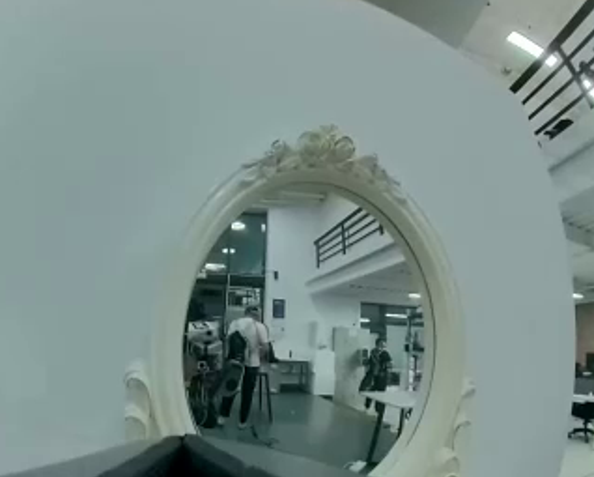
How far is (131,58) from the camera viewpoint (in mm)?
622

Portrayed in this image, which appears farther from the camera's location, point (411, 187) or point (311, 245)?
point (411, 187)

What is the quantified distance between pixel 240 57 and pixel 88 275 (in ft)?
2.097

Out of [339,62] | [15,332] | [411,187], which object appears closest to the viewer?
[15,332]

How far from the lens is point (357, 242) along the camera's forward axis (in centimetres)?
57.2

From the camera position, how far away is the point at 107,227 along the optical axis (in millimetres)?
462

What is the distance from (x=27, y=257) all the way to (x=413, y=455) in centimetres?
84.1

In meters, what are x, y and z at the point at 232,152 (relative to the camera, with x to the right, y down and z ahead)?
(-0.122, -0.178, 0.575)

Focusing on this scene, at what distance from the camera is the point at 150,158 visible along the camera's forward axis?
53.1cm

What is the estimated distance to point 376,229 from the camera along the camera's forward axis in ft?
1.917

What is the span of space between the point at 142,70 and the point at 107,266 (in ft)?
1.690

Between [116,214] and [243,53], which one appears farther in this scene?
[243,53]

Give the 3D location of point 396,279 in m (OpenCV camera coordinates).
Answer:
(0.196, 0.074, 0.575)

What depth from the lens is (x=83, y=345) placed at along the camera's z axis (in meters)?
0.378

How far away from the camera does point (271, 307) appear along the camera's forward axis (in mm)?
500

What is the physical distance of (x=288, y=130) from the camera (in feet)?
2.051

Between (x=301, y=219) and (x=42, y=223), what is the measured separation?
1.737 ft

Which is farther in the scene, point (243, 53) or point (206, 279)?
point (243, 53)

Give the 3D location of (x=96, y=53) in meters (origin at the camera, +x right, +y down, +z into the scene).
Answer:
(-0.490, -0.554, 0.613)

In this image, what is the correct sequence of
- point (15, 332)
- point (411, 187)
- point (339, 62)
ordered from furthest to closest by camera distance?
point (339, 62)
point (411, 187)
point (15, 332)

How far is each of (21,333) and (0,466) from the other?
1.006 ft

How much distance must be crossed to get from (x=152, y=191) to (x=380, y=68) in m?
0.686

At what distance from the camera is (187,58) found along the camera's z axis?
0.651 meters
